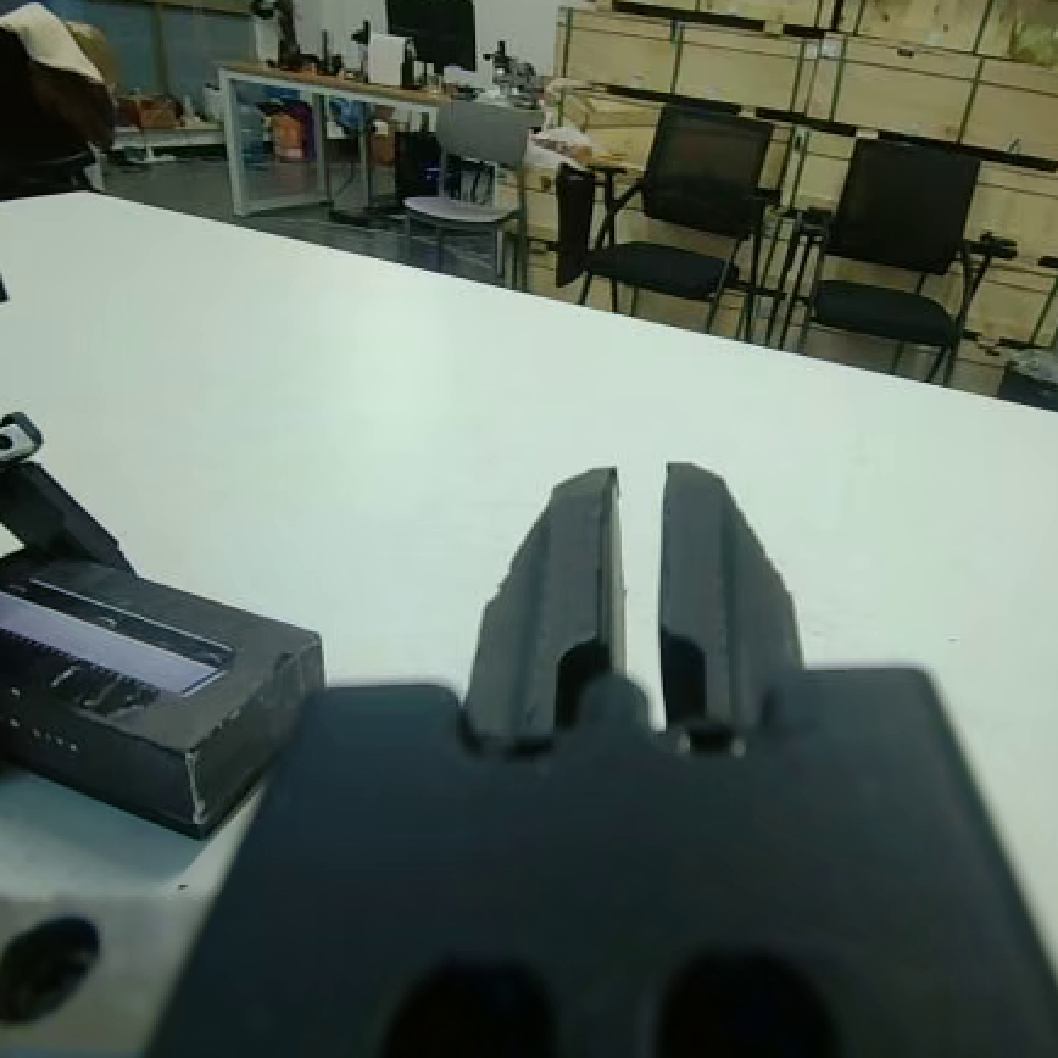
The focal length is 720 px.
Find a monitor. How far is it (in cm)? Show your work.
Pixel: (442, 23)
Opposite edges: (388, 29), (474, 29)
Apparent size = 474 - 388 = 86 px
True size: about 44.4 cm
Depth = focal length * true size / apparent size = 720 * 44.4 / 86 = 371.7 cm
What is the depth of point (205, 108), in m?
4.389
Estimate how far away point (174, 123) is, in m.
4.017
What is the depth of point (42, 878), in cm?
18.7
